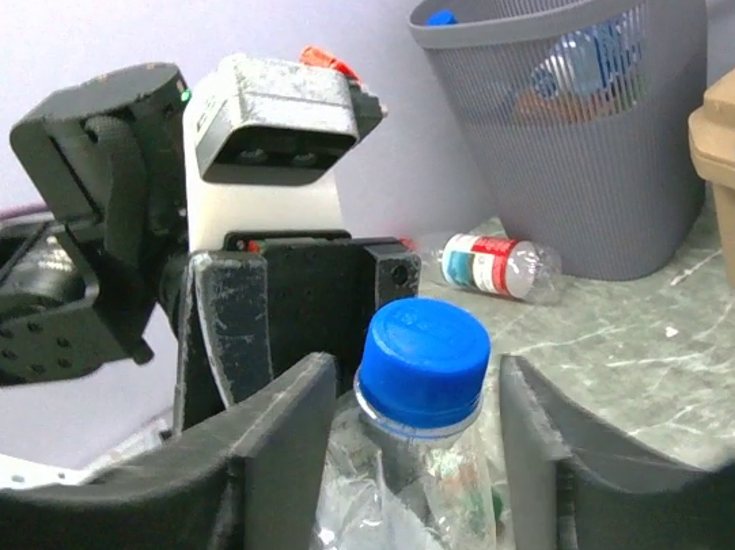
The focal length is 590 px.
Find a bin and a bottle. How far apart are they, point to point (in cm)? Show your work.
Bin: at (575, 131), depth ≈ 51.4 cm
Bottle: at (487, 264), depth ≈ 64.4 cm
Offset across the image ≈ 12.8 cm
Depth offset = 64.4 - 51.4 = 13.0 cm
Straight-line distance = √(offset across the image² + depth offset²) = √(12.8² + 13.0²) = 18.2 cm
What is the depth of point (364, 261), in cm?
21.8
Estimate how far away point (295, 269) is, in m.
0.202
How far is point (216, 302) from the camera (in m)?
0.182
